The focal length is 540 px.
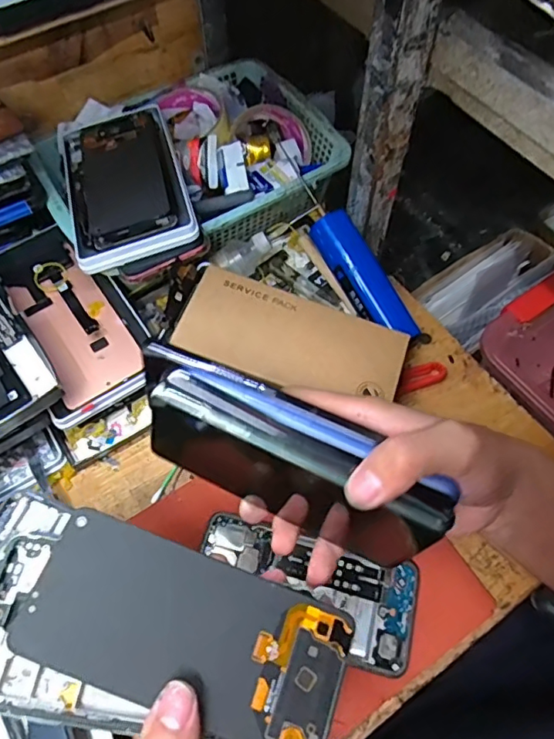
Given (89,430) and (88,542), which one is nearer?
(88,542)

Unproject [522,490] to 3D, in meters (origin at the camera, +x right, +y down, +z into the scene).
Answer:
(0.135, 0.067, 0.295)

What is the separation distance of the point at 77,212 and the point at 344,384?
26.8 centimetres

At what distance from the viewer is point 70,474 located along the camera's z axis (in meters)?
0.437

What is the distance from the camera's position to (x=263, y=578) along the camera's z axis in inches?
10.89

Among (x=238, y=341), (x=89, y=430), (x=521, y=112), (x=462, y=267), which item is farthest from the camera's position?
(x=462, y=267)

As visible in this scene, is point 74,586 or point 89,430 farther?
point 89,430

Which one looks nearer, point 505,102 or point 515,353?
point 505,102

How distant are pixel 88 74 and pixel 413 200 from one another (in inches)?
19.00

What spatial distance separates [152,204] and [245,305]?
0.118m

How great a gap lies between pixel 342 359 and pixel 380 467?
171 millimetres

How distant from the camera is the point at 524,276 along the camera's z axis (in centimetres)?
62.8

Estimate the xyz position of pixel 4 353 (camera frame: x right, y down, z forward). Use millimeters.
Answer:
(-207, -12, 406)

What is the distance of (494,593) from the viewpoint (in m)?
0.394

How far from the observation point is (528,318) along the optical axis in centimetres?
54.0

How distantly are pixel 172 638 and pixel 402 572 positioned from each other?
195 millimetres

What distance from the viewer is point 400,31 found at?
0.325 meters

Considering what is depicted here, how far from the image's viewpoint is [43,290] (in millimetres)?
462

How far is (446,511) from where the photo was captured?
0.879 ft

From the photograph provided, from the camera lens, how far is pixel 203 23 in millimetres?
522

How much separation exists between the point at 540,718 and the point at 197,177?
0.498 meters

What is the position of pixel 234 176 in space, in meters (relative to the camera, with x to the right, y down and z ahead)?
(-0.037, -0.171, 0.475)

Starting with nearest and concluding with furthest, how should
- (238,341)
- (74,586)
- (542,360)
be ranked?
(74,586) → (238,341) → (542,360)
